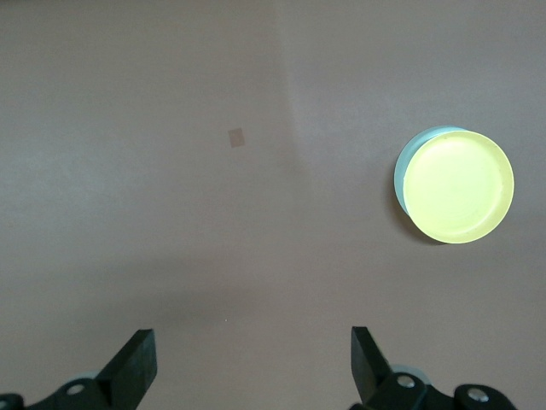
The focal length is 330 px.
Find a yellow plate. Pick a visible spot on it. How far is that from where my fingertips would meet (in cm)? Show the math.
Where the fingertips would meet: at (254, 333), depth ≈ 16.4 cm
Yellow plate: at (459, 175), depth ≈ 55.7 cm
Ahead = object depth - fingertip depth = 55.7 - 16.4 = 39.3 cm
Right of the fingertips ≈ 32.2 cm
Down from the fingertips ≈ -11.8 cm
Total distance = √(ahead² + right² + down²) = √(39.3² + 32.2² + (-11.8)²) = 52.2 cm
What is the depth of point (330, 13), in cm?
54.8
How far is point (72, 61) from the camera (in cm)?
54.7
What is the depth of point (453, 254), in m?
0.579
